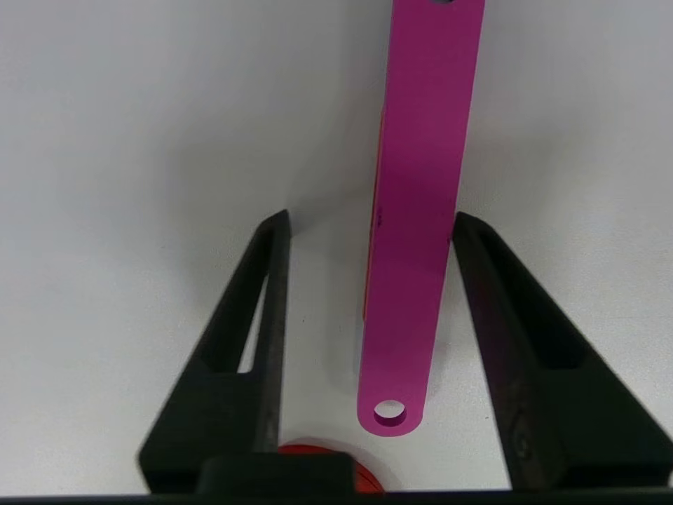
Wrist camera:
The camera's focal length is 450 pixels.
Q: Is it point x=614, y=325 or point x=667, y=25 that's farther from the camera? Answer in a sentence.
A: Between point x=614, y=325 and point x=667, y=25, the one lying at greater depth is point x=614, y=325.
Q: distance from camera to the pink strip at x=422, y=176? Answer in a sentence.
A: From the lens, the pink strip at x=422, y=176 is about 10.6 centimeters away.
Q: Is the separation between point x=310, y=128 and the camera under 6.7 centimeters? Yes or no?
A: no
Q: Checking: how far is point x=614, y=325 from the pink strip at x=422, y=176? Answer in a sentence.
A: Between point x=614, y=325 and the pink strip at x=422, y=176, the distance is 8.0 centimeters.
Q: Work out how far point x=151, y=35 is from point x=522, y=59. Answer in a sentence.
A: The distance from point x=151, y=35 to point x=522, y=59 is 9.2 centimeters.
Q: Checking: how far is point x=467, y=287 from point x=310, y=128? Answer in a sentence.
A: The distance of point x=467, y=287 from point x=310, y=128 is about 5.6 centimeters.
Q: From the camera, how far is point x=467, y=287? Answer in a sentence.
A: The distance from the camera to point x=467, y=287 is 11.0 centimeters.
